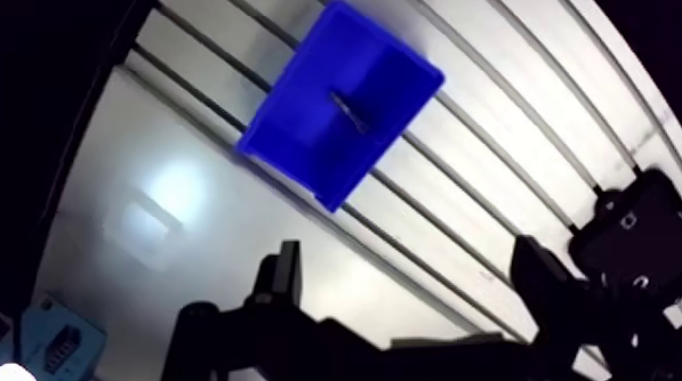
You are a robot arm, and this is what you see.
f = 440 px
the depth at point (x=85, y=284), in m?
around 0.547 m
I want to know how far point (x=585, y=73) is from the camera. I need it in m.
around 0.360 m
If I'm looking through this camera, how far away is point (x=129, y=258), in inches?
around 20.0 in
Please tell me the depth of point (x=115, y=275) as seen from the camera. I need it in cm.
around 52.8 cm
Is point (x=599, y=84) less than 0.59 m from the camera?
yes
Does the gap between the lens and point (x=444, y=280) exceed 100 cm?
no
